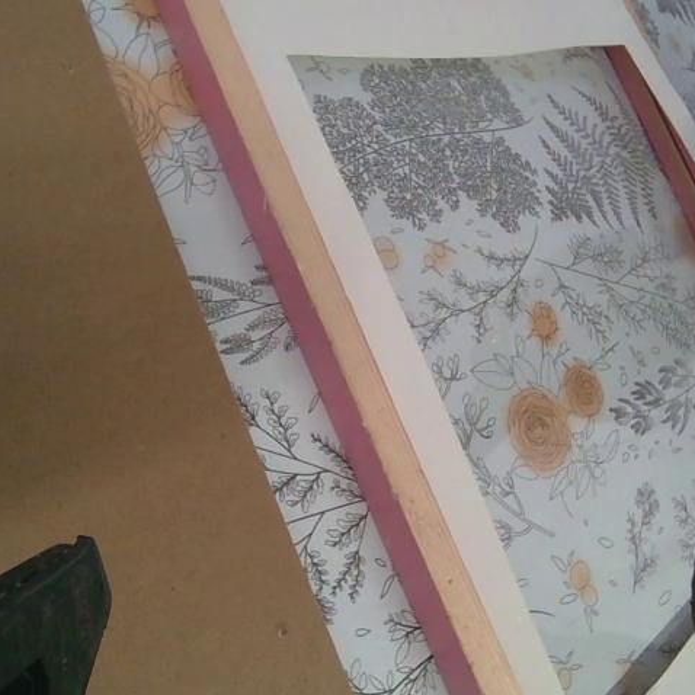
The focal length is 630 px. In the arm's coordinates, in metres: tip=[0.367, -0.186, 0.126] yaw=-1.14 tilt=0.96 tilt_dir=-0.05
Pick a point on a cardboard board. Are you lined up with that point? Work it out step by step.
Cardboard board: at (2, 413)
Going straight down, the gripper lands at: (185, 584)
Gap right in the image ≈ -0.056 m
Gap up in the image ≈ 0.044 m
Image right, in the arm's axes = (cos(yaw), sin(yaw)) = (cos(-1.14), sin(-1.14)) = (0.418, -0.909)
Image up, in the arm's axes = (-sin(yaw), cos(yaw)) = (0.909, 0.418)
Move = gap right × image right + gap up × image up = -0.056 × (0.418, -0.909) + 0.044 × (0.909, 0.418) = (0.017, 0.069) m
Target = tip + move = (0.367, -0.186) + (0.017, 0.069) = (0.384, -0.117) m
Distance to move = √(0.017² + 0.069²) = 0.071 m
Lined up (within 0.02 m)? 0.071 ≥ 0.02, so no
